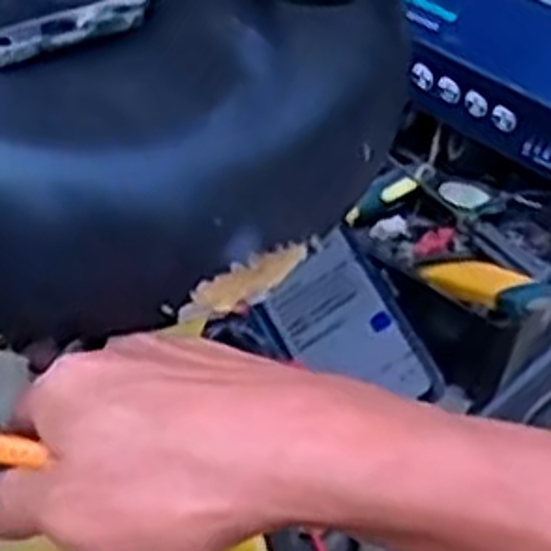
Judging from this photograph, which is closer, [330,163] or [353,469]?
[353,469]

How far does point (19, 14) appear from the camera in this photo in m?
0.43

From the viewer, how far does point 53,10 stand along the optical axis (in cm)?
43.8

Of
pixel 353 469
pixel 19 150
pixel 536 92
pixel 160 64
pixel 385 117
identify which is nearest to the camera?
pixel 353 469

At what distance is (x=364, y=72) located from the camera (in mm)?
498

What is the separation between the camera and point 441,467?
34.0 cm

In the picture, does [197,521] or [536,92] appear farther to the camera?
[536,92]

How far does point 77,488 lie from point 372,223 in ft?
1.66

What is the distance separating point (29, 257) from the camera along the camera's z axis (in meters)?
0.41

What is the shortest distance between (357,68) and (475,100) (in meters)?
0.34

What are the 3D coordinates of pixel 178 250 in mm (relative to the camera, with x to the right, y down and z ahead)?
(-34, -9, 422)

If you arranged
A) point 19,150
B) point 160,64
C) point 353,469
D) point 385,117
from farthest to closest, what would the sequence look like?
point 385,117 > point 160,64 > point 19,150 > point 353,469

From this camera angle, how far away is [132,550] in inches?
14.29

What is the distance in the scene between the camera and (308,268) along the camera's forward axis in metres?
0.76

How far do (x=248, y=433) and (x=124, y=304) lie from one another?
3.46 inches

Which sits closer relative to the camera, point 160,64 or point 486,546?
point 486,546

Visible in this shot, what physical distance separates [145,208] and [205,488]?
10.8 centimetres

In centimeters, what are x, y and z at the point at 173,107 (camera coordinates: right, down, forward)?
(-3.8, -6.2, 43.3)

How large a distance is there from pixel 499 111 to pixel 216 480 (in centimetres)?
51.6

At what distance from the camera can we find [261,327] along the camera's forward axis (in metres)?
0.75

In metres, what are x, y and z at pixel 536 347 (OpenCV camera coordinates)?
(0.185, 0.051, 0.831)

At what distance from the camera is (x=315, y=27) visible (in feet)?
1.61

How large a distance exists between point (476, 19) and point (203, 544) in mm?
581
